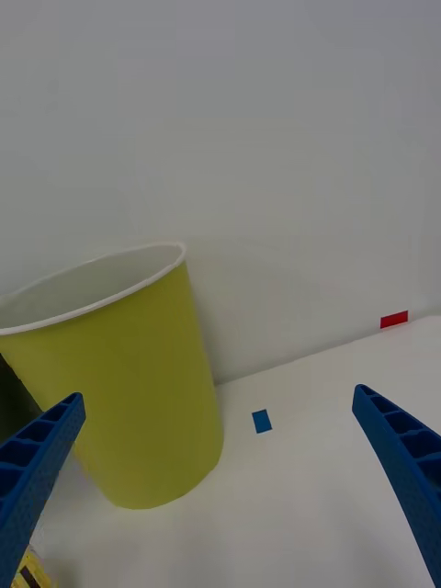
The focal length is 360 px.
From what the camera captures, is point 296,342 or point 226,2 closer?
point 226,2

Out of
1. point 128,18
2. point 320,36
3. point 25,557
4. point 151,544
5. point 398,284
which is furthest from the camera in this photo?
point 398,284

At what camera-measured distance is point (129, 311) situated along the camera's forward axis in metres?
0.28

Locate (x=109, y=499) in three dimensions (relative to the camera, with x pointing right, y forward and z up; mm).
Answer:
(-116, 380, -218)

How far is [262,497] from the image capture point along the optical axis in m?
0.34

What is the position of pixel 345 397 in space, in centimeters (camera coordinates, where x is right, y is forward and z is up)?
(15.2, 43.2, -12.3)

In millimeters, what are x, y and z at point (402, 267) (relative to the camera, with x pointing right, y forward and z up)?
(263, 512, 39)

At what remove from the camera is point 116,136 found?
395 mm

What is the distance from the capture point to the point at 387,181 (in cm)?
46.5

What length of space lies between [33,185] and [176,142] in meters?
0.17

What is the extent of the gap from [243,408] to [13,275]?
328 mm

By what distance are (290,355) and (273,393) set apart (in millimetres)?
79

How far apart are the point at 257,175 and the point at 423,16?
25.1 cm

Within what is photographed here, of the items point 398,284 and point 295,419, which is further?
point 398,284

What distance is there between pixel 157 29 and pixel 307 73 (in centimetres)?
16.9

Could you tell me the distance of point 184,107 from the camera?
39.6 centimetres

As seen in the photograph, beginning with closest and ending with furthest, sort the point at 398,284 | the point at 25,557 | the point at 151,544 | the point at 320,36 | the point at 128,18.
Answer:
the point at 25,557 → the point at 151,544 → the point at 128,18 → the point at 320,36 → the point at 398,284

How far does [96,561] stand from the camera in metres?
0.33

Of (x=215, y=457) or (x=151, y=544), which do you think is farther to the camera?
(x=215, y=457)

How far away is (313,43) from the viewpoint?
395 millimetres

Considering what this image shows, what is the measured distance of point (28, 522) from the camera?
0.09 m

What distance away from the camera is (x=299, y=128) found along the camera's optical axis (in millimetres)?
423

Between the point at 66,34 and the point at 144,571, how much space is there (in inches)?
20.02
